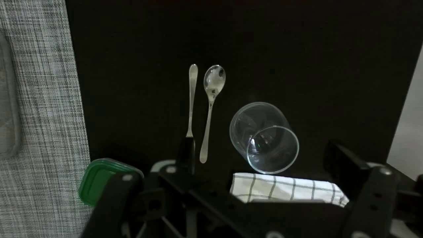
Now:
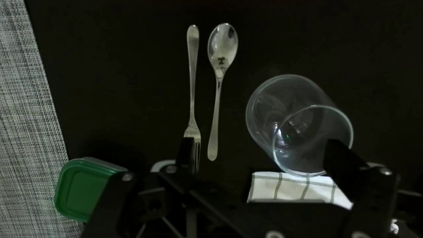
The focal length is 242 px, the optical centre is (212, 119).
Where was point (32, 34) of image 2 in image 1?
[74, 65]
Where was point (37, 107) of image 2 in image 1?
[70, 118]
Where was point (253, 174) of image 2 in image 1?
[234, 174]
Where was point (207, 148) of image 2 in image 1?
[200, 153]
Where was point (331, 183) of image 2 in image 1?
[292, 182]
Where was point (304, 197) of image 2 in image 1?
[272, 193]
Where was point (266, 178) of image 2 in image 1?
[243, 178]
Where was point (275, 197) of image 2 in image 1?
[250, 193]
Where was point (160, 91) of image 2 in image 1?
[166, 109]
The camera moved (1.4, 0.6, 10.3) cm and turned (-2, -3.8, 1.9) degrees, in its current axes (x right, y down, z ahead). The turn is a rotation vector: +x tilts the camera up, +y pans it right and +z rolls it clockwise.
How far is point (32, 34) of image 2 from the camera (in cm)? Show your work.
In image 1: (74, 65)
Lens distortion: small
Without the rotation = (74, 65) rotated by (2, 3.8, -1.9) degrees = (92, 62)
Disparity in x = 92 − 32 = 60 px
Pixels from centre = 92 − 212 = -120 px
Depth = (focal length × move right − pixels from centre × move ahead) ÷ disparity = (242 × 1.4 − (-120) × 10.3) ÷ 60 = (338.8 − (-1236)) ÷ 60 = 1574.8 ÷ 60 = 26.2 cm
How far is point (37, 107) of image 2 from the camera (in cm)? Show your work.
In image 1: (70, 118)
Lens distortion: small
Without the rotation = (70, 118) rotated by (2, 3.8, -1.9) degrees = (91, 114)
Disparity in x = 91 − 37 = 54 px
Pixels from centre = 91 − 212 = -121 px
Depth = (focal length × move right − pixels from centre × move ahead) ÷ disparity = (242 × 1.4 − (-121) × 10.3) ÷ 54 = (338.8 − (-1246.3)) ÷ 54 = 1585.1 ÷ 54 = 29.4 cm
